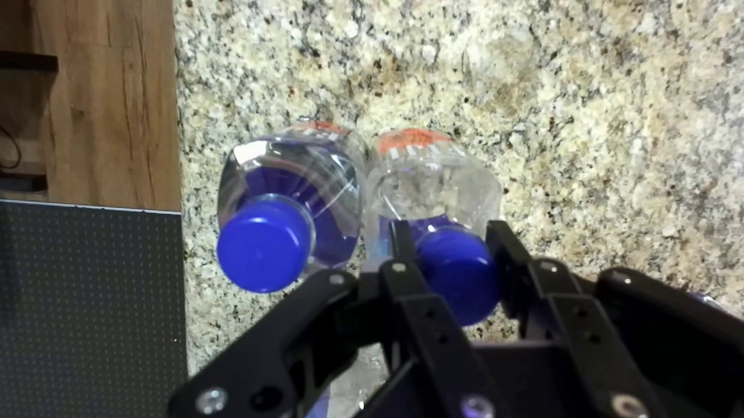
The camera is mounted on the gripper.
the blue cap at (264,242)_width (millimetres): 30
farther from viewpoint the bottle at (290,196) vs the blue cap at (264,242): bottle
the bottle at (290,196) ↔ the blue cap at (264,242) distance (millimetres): 30
